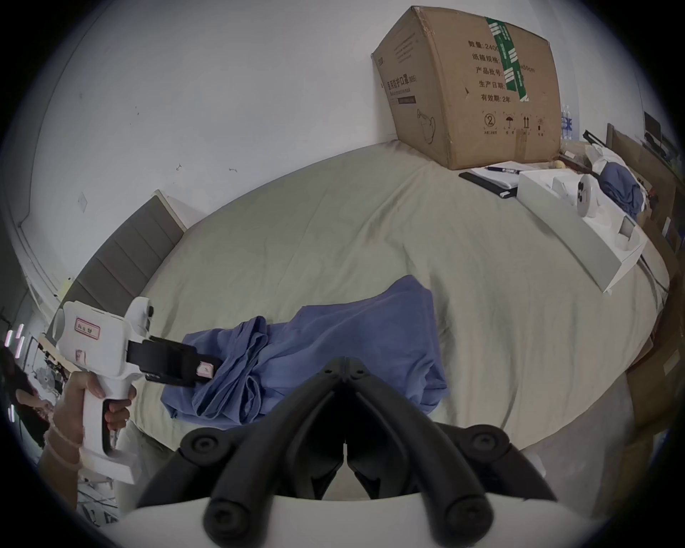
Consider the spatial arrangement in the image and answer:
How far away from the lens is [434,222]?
339 mm

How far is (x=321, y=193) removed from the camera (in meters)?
0.59

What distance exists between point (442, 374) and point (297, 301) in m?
0.23

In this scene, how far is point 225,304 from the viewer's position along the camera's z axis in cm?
36.6

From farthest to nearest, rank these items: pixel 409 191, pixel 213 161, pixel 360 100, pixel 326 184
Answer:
1. pixel 213 161
2. pixel 360 100
3. pixel 326 184
4. pixel 409 191

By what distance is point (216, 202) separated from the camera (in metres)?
1.09

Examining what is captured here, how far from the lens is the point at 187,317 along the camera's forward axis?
0.39 metres

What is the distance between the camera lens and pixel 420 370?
0.521 ft

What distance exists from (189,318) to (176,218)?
46.82 inches

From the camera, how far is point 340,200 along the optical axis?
51.2 centimetres

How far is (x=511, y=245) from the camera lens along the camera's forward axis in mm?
247

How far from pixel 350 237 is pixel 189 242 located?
91.4cm

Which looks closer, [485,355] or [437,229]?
[485,355]

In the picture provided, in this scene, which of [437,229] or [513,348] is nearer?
[513,348]

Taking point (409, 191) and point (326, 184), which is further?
point (326, 184)

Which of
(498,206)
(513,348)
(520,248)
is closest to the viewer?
(513,348)

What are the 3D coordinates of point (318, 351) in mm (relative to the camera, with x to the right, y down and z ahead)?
(-25, 80, 200)

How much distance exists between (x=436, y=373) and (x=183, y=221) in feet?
5.37

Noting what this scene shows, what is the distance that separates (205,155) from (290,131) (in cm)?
53.4

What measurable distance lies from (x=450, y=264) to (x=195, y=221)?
4.975 ft

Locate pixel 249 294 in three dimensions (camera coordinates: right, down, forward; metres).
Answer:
(-0.176, 0.038, 0.362)

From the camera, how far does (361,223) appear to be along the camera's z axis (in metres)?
0.40

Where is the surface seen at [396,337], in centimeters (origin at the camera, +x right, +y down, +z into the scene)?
(5.3, 6.2, 18.7)
